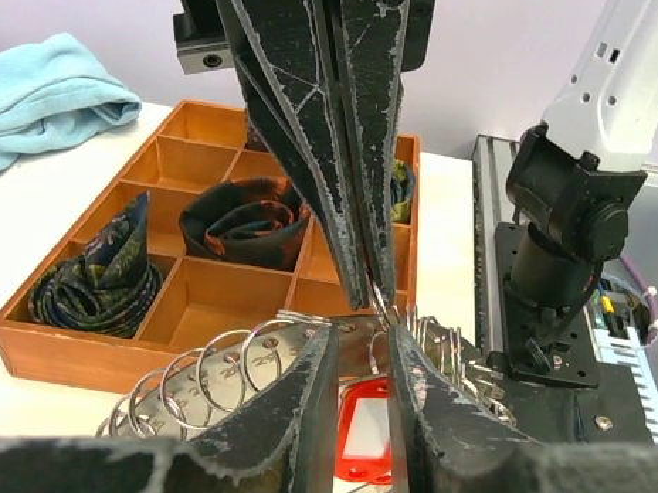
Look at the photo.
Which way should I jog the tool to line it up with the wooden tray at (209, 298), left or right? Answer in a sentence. To reach the wooden tray at (209, 298), the hand has to go left.
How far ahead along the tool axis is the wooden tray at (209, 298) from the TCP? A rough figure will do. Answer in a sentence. Only counting the approach direction, the wooden tray at (209, 298) is forward of the fingertip plane by 0.17 meters.
